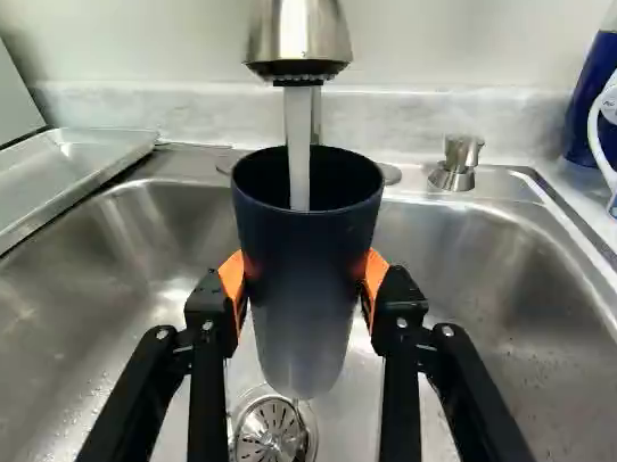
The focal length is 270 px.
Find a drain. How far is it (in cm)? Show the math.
Pixel: (274, 436)
Edge pixels: (235, 427), (315, 427)
Size in the image = 315 - 235 = 80 px
Actual size ≈ 9.8 cm
Depth = focal length · actual size / size in the image = 270 · 9.8 / 80 = 33.1 cm
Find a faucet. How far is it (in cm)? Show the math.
Pixel: (454, 173)
Edge pixels: (449, 191), (462, 134)
Size in the image = √((462 - 449)² + (191 - 134)²) = 58 px
Actual size ≈ 6.7 cm
Depth = focal length · actual size / size in the image = 270 · 6.7 / 58 = 31.2 cm
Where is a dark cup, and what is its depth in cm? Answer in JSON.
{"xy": [303, 256], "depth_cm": 11.2}
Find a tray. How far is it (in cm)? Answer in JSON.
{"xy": [3, 203], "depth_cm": 33.9}
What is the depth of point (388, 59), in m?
0.38
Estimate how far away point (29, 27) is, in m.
0.44
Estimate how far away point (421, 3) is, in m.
0.34
